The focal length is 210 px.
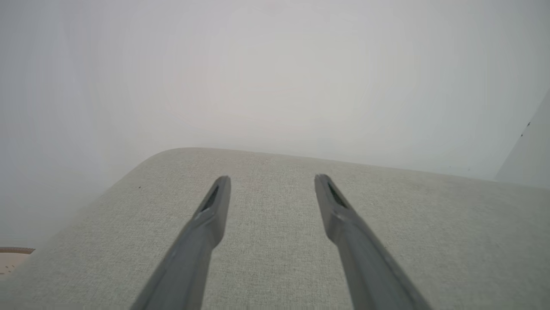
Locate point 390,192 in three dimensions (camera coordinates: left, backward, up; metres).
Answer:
(-0.205, -0.374, -0.049)

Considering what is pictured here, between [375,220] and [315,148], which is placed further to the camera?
[315,148]

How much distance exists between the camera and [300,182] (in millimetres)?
383

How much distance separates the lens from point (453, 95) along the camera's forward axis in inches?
22.76

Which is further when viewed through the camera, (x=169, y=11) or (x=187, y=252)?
(x=169, y=11)

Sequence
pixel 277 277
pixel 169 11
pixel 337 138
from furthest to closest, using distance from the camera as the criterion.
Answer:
1. pixel 337 138
2. pixel 169 11
3. pixel 277 277

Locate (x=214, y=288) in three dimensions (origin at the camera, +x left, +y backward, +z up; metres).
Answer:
(0.062, -0.210, -0.125)

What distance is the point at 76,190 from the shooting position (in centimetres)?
59.8

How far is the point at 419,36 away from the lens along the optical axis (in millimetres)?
519

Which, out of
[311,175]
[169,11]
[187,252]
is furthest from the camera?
[169,11]

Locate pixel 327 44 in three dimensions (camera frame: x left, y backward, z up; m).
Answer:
(-0.132, -0.532, 0.309)

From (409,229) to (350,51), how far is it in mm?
457

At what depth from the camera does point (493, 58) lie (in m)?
0.533

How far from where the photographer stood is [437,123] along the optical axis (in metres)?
0.613

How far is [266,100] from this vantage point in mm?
595

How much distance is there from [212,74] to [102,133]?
0.405 meters

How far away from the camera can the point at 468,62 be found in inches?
21.24

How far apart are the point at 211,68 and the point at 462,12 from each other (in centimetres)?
65.0

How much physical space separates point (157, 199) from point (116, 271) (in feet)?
0.411

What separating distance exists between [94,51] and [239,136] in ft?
1.461

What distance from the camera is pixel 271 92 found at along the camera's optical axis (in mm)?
585

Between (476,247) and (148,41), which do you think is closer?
(476,247)

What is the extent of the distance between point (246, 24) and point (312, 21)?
0.538ft
